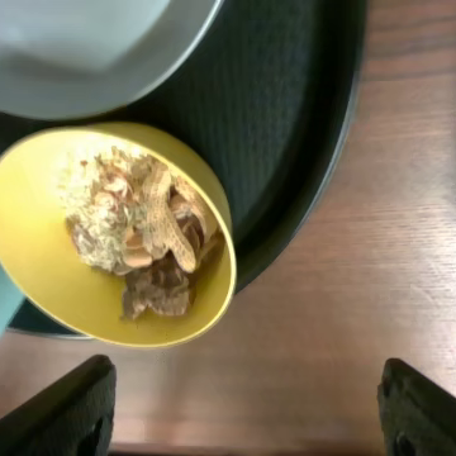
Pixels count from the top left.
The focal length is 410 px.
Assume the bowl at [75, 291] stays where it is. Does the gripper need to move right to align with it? No
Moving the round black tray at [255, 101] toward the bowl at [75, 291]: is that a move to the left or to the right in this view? Left
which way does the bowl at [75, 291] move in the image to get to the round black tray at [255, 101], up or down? Up
